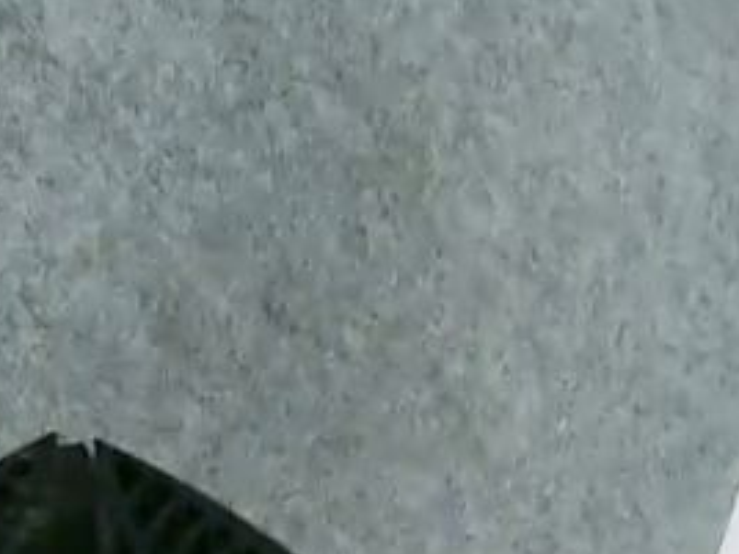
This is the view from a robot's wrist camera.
Operator: Which one is closer up, the spot at pixel <707, 67> or the spot at pixel <81, 4>?
A) the spot at pixel <707, 67> B) the spot at pixel <81, 4>
Robot: B) the spot at pixel <81, 4>
Operator: in the picture how much farther away the spot at pixel <555, 254> is than the spot at pixel <84, 359>
A) 5.1 centimeters B) 10.1 centimeters
Robot: B) 10.1 centimeters
Operator: quick check: the spot at pixel <596, 12> or the spot at pixel <337, 230> closer to cam?
A) the spot at pixel <337, 230> B) the spot at pixel <596, 12>
Robot: A) the spot at pixel <337, 230>
Operator: The spot at pixel <627, 458> is how far from the camera?
A) 22.6 centimeters B) 121.6 centimeters C) 39.6 centimeters D) 69.4 centimeters
Robot: C) 39.6 centimeters
